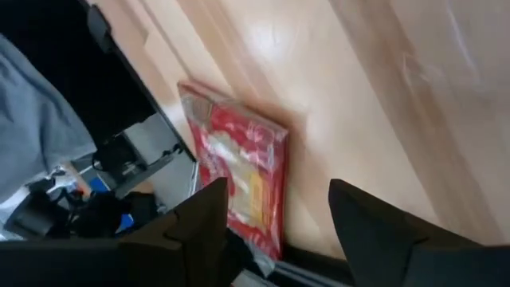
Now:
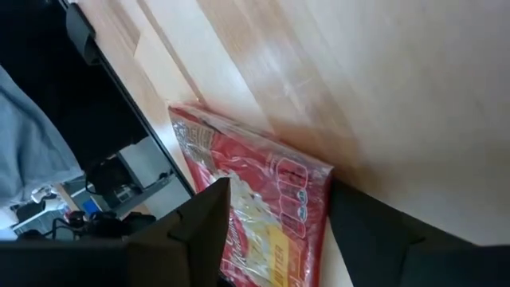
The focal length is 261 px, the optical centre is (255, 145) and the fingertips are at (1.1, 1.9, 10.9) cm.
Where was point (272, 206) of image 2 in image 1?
[251, 158]
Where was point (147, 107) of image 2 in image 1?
[154, 87]
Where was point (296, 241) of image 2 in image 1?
[268, 181]
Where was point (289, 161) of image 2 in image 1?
[262, 126]
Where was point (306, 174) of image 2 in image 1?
[272, 135]
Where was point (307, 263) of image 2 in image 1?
[275, 196]
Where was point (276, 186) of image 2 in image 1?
[254, 143]
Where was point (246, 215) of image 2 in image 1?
[234, 166]
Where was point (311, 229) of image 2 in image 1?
[276, 172]
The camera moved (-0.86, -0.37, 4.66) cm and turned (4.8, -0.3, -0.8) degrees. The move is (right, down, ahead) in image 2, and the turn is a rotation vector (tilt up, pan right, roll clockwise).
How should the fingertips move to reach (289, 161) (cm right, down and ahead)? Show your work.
Match in image 1: (262, 126)
Lens distortion: small
Corrected for the turn = (262, 126) rotated by (-4.8, 0.3, 0.8) degrees = (263, 148)
Disparity in x = 263 - 289 = -26 px
Pixels from centre = 263 - 255 = 8 px
Depth = (focal length · move right - pixels from centre · move ahead) / disparity = (261 · (-0.86) - 8 · 4.66) / (-26) = (-224.46 - 37.28) / (-26) = -261.74 / (-26) = 10.1 cm
Right of the camera = (x - centre x) · depth / focal length = (289 - 255) · 10.1 / 261 = 1.3 cm
Down from the camera = (y - centre y) · depth / focal length = (161 - 145) · 10.1 / 261 = 0.6 cm
From the fingertips = (right, down, depth) - fingertips = (1.3, 0.6, 10.1) - (1.1, 1.9, 10.9) = (0.2, -1.3, -0.8) cm
If I closed now, would that point be between the fingertips? maybe
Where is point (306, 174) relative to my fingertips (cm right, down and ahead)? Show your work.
Match in image 1: (272, 135)
Lens distortion: small
Corrected for the turn = (272, 135) rotated by (-4.8, 0.3, 0.8) degrees = (273, 157)
Disparity in x = 273 - 306 = -33 px
Pixels from centre = 273 - 255 = 18 px
Depth = (focal length · move right - pixels from centre · move ahead) / disparity = (261 · (-0.86) - 18 · 4.66) / (-33) = (-224.46 - 83.88) / (-33) = -308.34 / (-33) = 9.3 cm
Right of the camera = (x - centre x) · depth / focal length = (306 - 255) · 9.3 / 261 = 1.8 cm
Down from the camera = (y - centre y) · depth / focal length = (174 - 145) · 9.3 / 261 = 1.0 cm
From the fingertips = (right, down, depth) - fingertips = (1.8, 1.0, 9.3) - (1.1, 1.9, 10.9) = (0.7, -0.9, -1.6) cm
If I closed now, would that point be between the fingertips? maybe
